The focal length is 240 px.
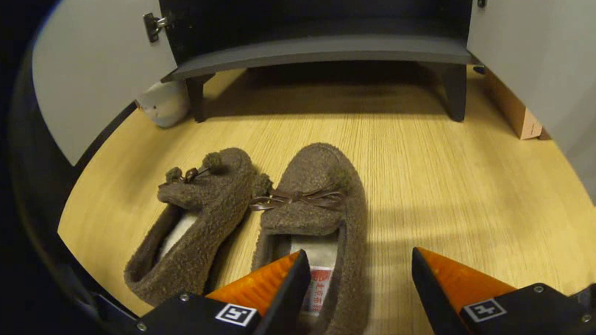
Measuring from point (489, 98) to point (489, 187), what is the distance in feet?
0.82

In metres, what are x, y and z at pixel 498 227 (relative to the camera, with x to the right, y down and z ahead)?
(0.207, 0.082, 0.177)

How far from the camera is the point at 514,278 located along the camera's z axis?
5.20 inches

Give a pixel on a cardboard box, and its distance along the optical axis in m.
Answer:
(515,111), 0.236 m

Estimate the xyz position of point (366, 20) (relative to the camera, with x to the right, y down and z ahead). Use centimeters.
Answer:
(12.3, -34.3, 38.0)

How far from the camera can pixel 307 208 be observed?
16.2 centimetres

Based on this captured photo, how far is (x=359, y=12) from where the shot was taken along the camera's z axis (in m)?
0.43

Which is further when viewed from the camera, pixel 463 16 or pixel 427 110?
pixel 427 110

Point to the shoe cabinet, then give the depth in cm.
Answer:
(325, 51), 25.3 cm

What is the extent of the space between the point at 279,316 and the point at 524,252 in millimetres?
248

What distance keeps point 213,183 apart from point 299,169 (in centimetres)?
8.9

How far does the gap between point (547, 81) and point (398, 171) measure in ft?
0.67

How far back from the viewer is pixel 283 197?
17.6cm

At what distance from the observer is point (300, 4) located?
1.482 feet

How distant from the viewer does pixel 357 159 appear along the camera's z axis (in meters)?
0.29

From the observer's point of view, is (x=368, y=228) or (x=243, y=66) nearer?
(x=368, y=228)

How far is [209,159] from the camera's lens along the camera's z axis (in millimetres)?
220

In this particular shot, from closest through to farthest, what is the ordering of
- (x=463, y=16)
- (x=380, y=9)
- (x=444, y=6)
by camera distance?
(x=463, y=16) < (x=444, y=6) < (x=380, y=9)

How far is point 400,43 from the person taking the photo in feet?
0.80
